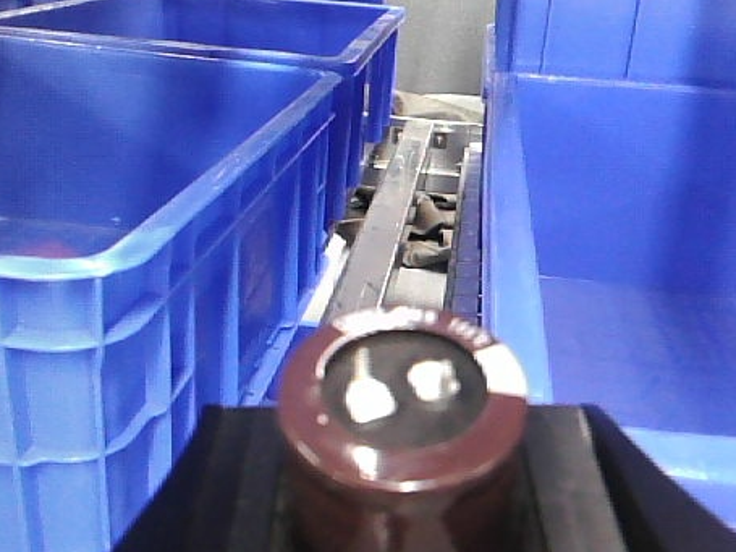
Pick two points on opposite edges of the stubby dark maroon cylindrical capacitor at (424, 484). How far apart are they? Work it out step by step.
True span ≈ 2.5 cm
Edge pixels: (288, 484), (513, 484)
Span in pixels = 513 - 288 = 225 px
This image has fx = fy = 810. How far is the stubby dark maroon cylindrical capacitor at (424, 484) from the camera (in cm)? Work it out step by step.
Depth = focal length · true span / span in pixels = 810 · 2.5 / 225 = 9.0 cm
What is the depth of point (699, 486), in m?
0.180
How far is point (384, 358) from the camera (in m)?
0.100
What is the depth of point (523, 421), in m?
0.091
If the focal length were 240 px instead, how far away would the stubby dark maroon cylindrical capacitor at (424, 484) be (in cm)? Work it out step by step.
Depth = focal length · true span / span in pixels = 240 · 2.5 / 225 = 2.7 cm
